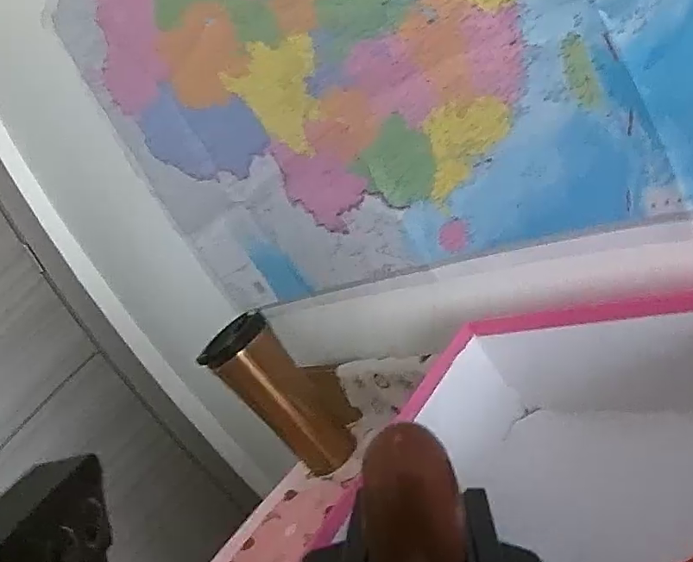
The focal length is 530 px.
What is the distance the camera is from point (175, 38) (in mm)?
529

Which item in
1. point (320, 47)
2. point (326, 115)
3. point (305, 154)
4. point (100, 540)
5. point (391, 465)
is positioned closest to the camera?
point (391, 465)

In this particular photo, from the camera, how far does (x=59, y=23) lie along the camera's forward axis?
2.289ft

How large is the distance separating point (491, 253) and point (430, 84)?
0.477 feet

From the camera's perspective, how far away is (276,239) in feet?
2.095

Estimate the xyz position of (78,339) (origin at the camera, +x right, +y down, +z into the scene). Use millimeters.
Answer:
(-772, 136, 1385)

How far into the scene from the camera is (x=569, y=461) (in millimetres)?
359

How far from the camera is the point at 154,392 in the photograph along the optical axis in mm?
1469

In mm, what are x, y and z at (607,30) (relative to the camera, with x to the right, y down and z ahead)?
(138, -147, 249)

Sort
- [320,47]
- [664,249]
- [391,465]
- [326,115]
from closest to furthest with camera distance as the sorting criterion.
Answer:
[391,465]
[664,249]
[320,47]
[326,115]

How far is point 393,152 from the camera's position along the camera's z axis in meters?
0.425

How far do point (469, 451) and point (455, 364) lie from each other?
0.073m

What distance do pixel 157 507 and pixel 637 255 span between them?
1.497 m

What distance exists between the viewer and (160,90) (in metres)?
0.615

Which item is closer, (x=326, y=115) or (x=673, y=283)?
(x=673, y=283)

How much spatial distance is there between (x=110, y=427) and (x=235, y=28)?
1.271 metres

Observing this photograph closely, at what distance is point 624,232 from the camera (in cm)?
31.9

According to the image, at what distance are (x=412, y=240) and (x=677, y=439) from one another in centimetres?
27.9

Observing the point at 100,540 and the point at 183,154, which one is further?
the point at 183,154

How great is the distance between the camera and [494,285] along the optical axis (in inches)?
17.24

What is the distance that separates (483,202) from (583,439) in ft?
0.655

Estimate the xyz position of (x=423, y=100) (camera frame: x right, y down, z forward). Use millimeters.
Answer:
(52, -134, 372)

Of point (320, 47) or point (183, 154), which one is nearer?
point (320, 47)
